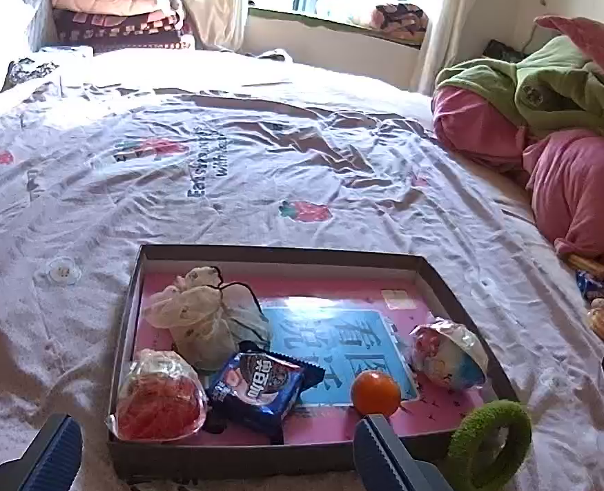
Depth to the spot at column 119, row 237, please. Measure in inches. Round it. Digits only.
17

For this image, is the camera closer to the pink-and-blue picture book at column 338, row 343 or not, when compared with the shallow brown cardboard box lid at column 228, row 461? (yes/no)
No

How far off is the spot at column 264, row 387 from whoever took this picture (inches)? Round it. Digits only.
11

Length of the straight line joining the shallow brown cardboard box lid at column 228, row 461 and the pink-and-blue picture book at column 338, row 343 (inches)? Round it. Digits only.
6

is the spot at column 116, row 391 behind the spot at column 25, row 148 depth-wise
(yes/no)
No

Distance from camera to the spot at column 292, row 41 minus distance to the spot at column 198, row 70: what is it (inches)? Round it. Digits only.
57

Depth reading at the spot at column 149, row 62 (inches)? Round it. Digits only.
49

